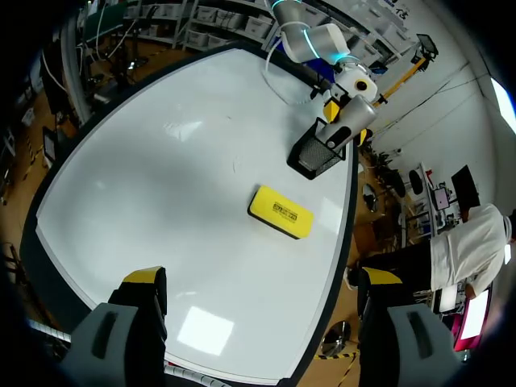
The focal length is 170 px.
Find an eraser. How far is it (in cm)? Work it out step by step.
Position in the image: (280, 212)
Opposite edges: (274, 227), (289, 200)
Size in pixels = √((289 − 274)² + (227 − 200)²) = 31 px
Real size ≈ 5.2 cm
Depth = focal length × real size / size in pixels = 170 × 5.2 / 31 = 28.5 cm
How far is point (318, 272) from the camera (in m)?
0.286
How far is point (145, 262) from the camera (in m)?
0.186
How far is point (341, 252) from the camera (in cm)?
32.5
